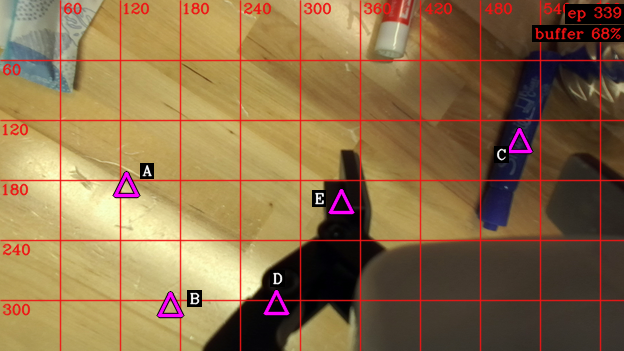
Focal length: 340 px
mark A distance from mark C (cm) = 25.3
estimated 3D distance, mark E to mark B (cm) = 16.7
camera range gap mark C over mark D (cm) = 13.5
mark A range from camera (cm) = 21.5
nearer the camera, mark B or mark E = mark E
